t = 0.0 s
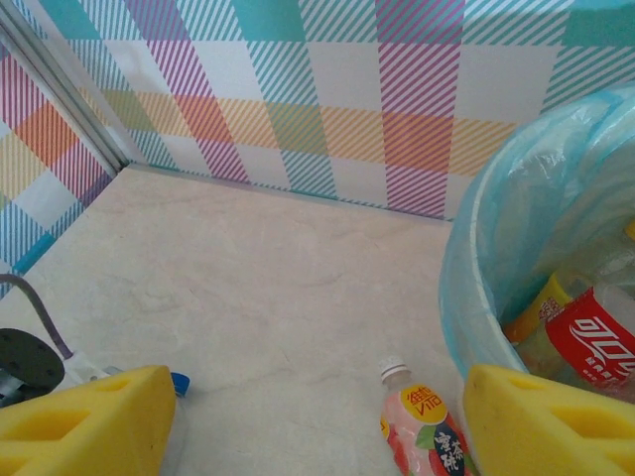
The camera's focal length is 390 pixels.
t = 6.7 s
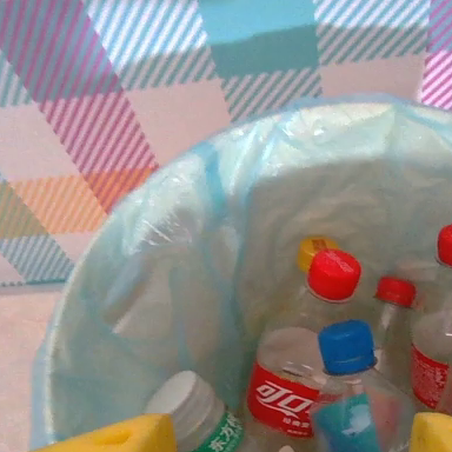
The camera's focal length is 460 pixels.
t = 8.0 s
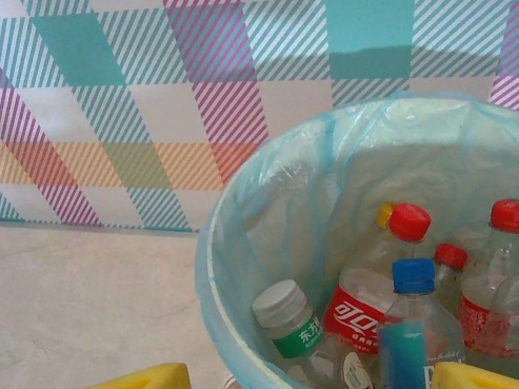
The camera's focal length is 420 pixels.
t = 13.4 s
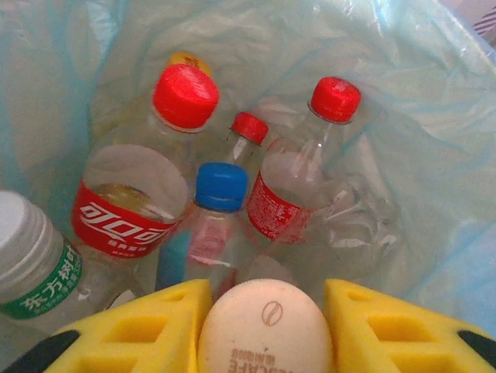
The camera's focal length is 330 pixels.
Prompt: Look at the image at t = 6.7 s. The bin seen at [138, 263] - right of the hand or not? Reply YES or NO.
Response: NO

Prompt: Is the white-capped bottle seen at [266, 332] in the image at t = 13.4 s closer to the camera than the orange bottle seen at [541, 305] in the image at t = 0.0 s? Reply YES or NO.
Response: YES

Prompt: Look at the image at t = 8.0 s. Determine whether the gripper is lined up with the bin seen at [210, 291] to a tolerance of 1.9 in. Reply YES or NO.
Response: NO

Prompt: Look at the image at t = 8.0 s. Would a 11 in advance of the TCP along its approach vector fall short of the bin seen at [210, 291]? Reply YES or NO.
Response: NO

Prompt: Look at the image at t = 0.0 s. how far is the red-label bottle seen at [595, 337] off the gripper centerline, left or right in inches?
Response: Right 8 in

